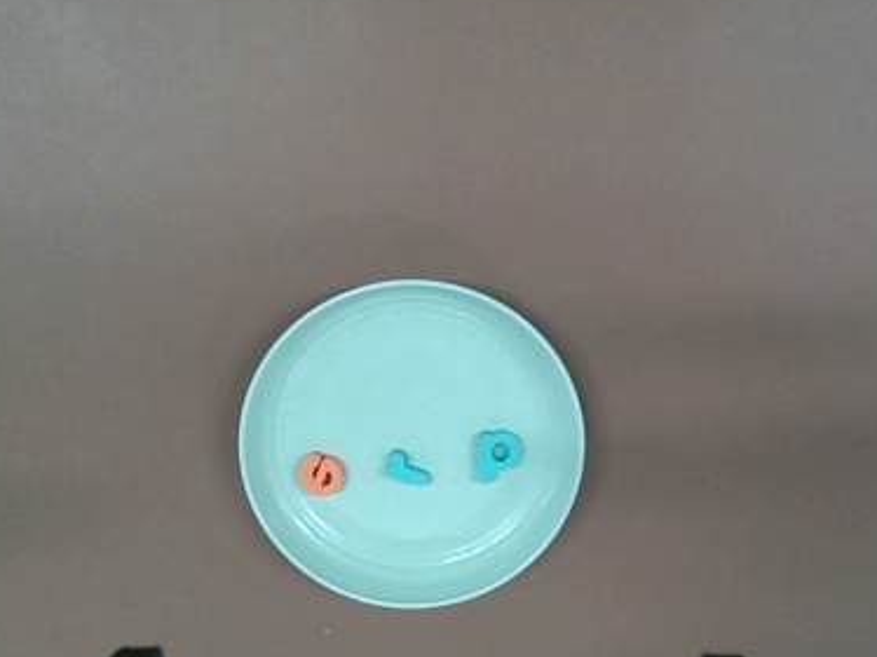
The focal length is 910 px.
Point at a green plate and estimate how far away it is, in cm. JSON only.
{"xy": [425, 564], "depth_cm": 55.5}
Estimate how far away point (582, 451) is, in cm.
52.4
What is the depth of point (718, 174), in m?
0.53
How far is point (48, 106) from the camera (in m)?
0.50
